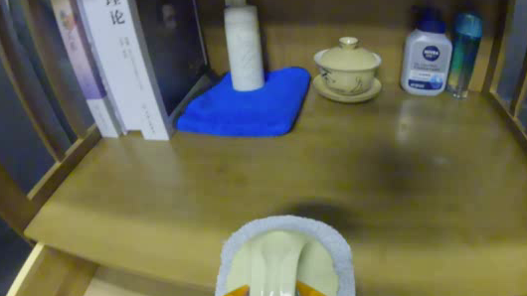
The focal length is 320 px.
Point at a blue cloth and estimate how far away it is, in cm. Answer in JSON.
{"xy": [230, 112], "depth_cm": 36.0}
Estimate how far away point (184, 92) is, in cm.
38.8
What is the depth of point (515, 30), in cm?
27.2
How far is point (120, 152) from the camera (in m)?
0.35
